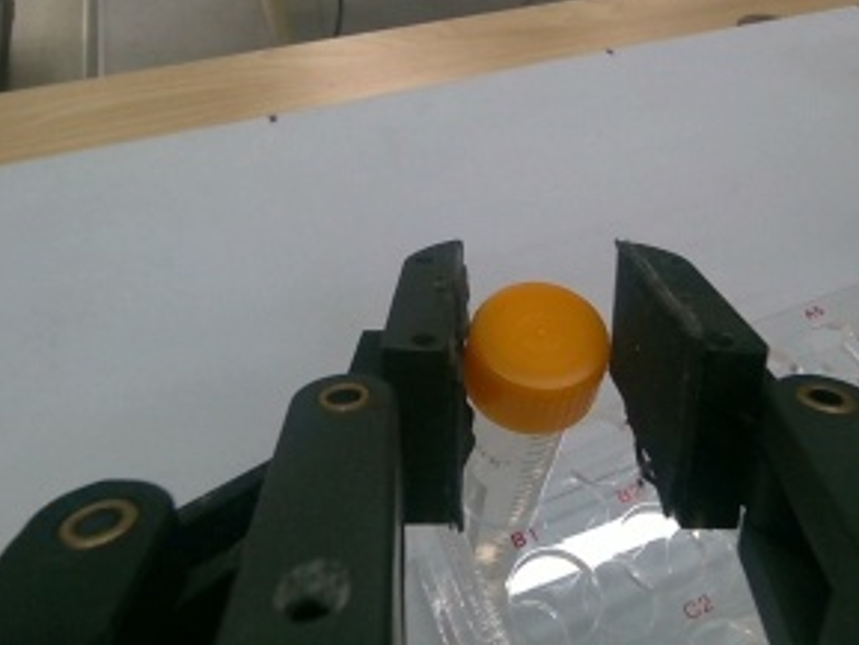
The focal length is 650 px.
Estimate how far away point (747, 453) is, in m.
0.07
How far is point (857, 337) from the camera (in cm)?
16.4
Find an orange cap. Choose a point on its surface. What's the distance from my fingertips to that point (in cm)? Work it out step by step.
Where the fingertips would meet: at (533, 325), depth ≈ 11.2 cm
Orange cap: at (533, 361), depth ≈ 8.4 cm
Ahead = object depth - fingertip depth = 8.4 - 11.2 = -2.8 cm
Right of the fingertips ≈ -0.3 cm
Down from the fingertips ≈ 0.3 cm
Total distance = sqrt(ahead^2 + right^2 + down^2) = sqrt((-2.8)^2 + (-0.3)^2 + 0.3^2) = 2.8 cm
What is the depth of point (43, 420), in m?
0.21
